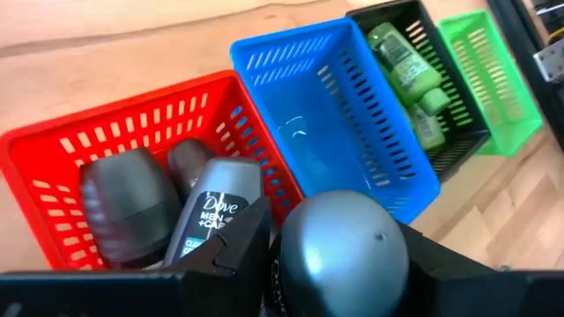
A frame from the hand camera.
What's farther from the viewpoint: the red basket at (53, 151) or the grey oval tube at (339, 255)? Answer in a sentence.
The red basket is further.
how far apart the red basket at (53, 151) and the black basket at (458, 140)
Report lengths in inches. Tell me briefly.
Looks like 12.8 in.
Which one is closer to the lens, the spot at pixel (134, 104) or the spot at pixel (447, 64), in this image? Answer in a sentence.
It's the spot at pixel (134, 104).
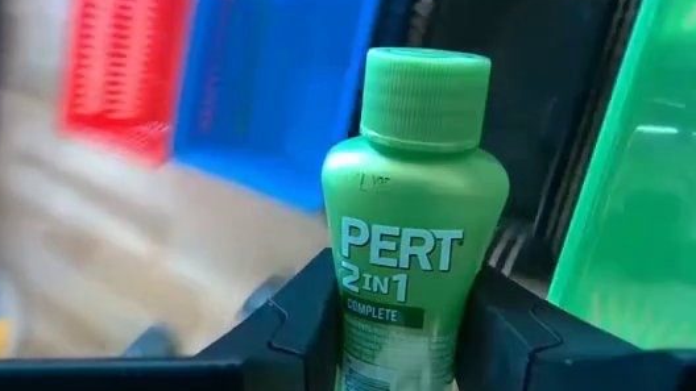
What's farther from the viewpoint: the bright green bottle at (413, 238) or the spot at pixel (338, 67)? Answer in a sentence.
The spot at pixel (338, 67) is further.
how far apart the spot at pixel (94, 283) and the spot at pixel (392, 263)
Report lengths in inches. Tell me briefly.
Looks like 15.2 in.
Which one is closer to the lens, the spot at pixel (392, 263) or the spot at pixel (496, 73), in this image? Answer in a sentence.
It's the spot at pixel (392, 263).
